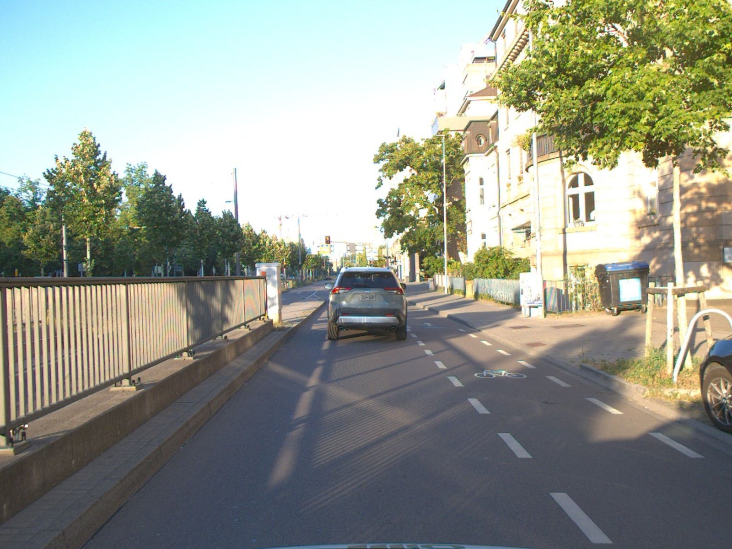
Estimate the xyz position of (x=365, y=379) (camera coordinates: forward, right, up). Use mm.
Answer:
(11219, -12, -1515)

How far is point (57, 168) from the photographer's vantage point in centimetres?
2587

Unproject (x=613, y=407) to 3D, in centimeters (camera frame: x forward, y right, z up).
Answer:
(878, 294, -151)

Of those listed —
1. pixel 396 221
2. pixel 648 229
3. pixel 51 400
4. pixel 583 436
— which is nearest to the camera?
pixel 51 400

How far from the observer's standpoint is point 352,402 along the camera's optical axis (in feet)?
29.6

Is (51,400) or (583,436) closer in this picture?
(51,400)

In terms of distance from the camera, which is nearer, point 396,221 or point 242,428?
point 242,428

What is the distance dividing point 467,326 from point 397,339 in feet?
23.1

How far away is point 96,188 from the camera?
25580 mm

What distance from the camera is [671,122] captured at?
9113 millimetres

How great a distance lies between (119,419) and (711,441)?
17.7 feet

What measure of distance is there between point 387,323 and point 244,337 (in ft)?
12.8

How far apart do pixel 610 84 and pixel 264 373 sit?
659 cm

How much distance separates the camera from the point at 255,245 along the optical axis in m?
65.8

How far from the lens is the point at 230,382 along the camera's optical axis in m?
9.77

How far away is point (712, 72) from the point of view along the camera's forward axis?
915 centimetres

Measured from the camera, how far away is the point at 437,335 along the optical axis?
63.2ft

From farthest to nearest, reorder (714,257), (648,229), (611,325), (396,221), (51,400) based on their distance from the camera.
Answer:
(396,221) → (648,229) → (714,257) → (611,325) → (51,400)

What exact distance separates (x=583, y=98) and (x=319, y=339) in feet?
33.2

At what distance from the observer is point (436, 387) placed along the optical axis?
407 inches

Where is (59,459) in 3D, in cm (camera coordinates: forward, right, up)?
(487, -202, -116)

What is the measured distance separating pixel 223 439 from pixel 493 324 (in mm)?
15987

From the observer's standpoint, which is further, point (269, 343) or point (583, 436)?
point (269, 343)
